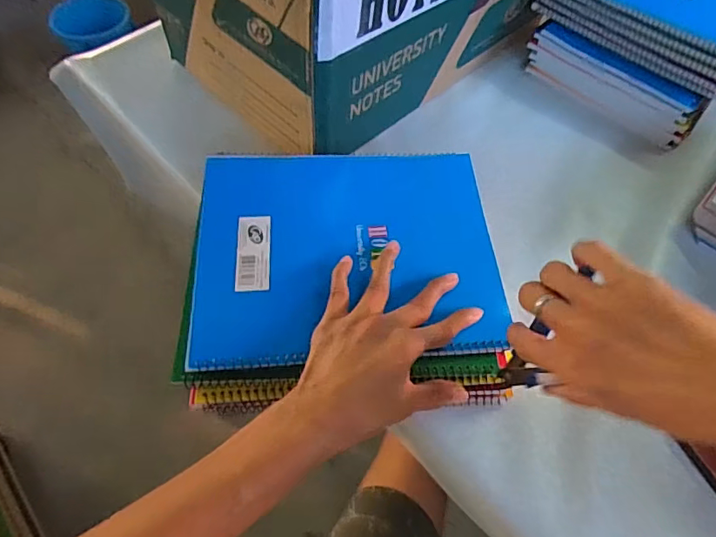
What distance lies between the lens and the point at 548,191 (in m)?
0.555

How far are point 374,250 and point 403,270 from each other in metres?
0.033

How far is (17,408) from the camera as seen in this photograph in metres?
1.272

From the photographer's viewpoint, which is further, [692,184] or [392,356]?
[692,184]

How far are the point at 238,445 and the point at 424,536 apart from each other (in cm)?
34.9

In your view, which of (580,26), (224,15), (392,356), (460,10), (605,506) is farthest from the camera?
(580,26)

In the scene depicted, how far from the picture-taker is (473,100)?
24.49 inches

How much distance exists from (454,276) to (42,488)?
4.461 feet

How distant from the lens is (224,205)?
43.6cm

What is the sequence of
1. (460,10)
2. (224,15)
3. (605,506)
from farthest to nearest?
(460,10) > (224,15) > (605,506)

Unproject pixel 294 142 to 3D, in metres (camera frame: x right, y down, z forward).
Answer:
(-0.066, -0.133, 0.514)

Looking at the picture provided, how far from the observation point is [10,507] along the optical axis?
0.969m

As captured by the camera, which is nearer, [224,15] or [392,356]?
[392,356]

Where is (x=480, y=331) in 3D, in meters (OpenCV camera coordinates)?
(0.097, 0.049, 0.385)

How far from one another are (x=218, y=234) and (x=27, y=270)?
4.744ft

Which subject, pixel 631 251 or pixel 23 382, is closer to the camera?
pixel 631 251

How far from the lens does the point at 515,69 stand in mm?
653

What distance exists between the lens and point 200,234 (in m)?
0.423

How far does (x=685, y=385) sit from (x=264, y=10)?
41.1 centimetres

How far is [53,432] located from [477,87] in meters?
1.326

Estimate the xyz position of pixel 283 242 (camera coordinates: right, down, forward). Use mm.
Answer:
(-64, -23, 426)

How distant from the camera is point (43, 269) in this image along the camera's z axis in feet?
5.100

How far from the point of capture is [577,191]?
554mm
